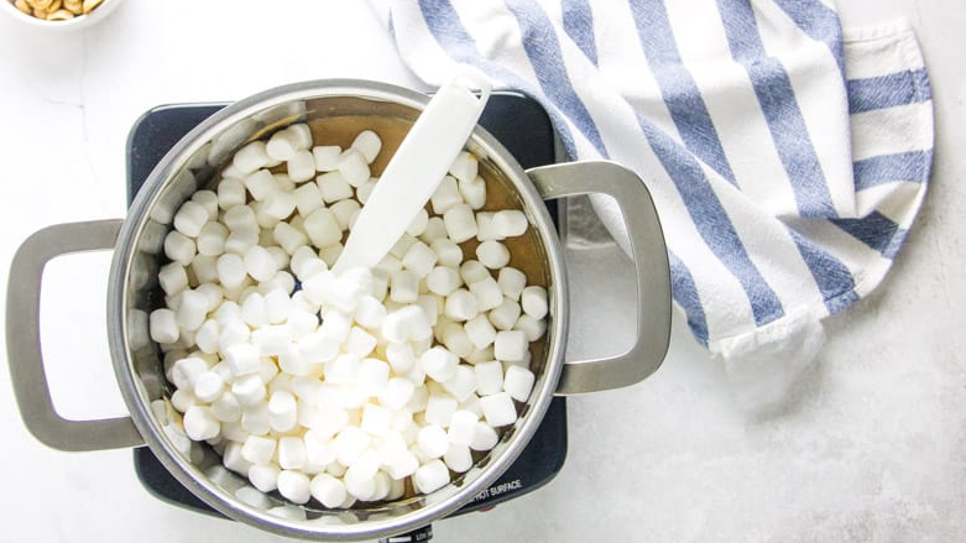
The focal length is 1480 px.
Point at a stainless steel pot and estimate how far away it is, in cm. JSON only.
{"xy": [145, 297], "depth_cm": 74.4}
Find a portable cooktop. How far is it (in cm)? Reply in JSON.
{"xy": [528, 152], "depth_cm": 77.0}
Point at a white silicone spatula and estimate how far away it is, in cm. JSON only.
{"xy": [417, 168], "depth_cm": 70.8}
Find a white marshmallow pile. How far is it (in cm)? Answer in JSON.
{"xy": [343, 332], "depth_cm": 73.5}
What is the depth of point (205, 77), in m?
0.851
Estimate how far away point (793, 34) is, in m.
0.837
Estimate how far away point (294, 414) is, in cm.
73.9
